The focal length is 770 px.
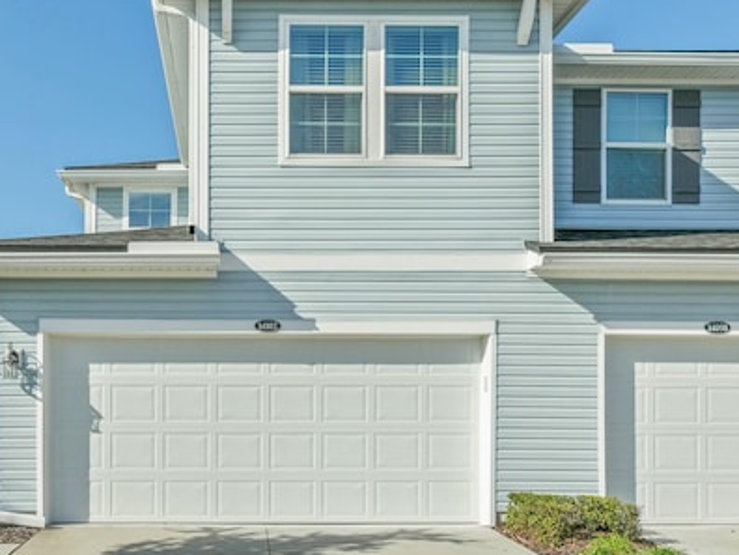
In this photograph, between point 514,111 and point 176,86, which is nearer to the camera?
point 514,111

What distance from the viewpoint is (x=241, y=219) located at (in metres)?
8.51

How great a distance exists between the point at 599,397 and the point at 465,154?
3093 mm

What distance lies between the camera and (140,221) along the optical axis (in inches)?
627

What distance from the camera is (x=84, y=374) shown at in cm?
849

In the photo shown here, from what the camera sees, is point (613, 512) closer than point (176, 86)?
Yes

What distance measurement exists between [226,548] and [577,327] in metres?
4.47

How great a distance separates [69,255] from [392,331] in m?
3.63

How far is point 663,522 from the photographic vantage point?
350 inches

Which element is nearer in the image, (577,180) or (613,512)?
(613,512)

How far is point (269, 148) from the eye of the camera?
336 inches

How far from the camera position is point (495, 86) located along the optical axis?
8.79 metres

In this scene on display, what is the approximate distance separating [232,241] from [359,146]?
1.79m

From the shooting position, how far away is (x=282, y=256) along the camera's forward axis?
337 inches

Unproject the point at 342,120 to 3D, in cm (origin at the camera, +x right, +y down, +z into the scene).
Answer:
(-31, -178, 866)

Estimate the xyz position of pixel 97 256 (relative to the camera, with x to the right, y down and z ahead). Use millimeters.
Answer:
(-2932, -222, 8069)

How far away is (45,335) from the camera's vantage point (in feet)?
27.3

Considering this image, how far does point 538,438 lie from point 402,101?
4.06 metres

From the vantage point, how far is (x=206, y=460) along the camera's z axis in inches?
336

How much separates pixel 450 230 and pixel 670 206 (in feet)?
10.9

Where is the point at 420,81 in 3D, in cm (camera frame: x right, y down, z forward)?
(58, -223, 875)
